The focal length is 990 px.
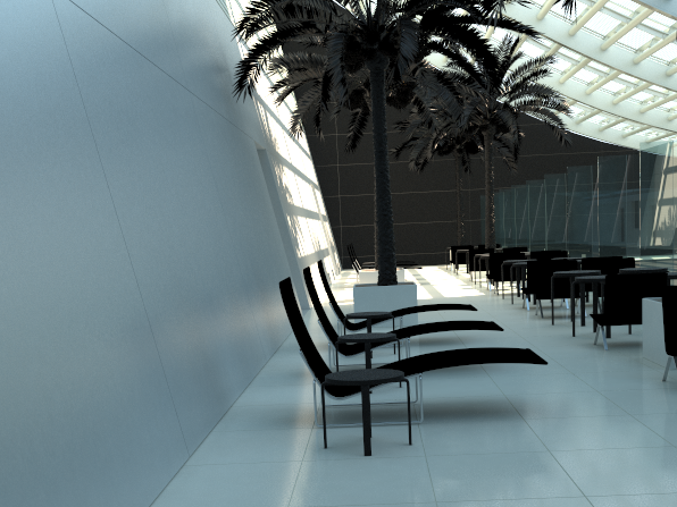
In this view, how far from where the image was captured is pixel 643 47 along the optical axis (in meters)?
27.3

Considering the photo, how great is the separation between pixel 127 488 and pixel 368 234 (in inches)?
1401

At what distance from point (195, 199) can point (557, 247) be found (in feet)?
50.2

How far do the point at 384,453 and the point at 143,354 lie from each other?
174cm

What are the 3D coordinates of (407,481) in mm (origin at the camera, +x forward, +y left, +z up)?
(5839, -413, -1370)

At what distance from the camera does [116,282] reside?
6231 millimetres

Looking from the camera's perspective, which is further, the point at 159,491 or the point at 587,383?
the point at 587,383

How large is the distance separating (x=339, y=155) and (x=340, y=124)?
1250 millimetres

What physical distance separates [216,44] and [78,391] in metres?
11.9

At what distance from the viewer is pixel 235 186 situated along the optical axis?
44.5ft

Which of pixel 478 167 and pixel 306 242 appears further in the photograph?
pixel 478 167

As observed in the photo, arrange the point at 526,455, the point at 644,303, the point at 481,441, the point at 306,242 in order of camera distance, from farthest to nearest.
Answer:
1. the point at 306,242
2. the point at 644,303
3. the point at 481,441
4. the point at 526,455

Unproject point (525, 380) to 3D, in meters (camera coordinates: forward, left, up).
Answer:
(9.50, -1.81, -1.23)

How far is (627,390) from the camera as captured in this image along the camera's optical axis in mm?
8652

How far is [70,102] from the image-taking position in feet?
21.1

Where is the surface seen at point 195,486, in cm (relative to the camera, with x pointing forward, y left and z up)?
(597, 88, -143)

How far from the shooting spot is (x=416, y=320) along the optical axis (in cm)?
1551

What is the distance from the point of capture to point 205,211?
410 inches

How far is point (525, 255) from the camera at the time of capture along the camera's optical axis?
2425 centimetres

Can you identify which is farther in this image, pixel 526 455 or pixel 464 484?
pixel 526 455

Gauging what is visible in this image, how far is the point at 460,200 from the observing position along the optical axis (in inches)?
1472

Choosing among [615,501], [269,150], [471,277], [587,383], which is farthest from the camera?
[471,277]

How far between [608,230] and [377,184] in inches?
189
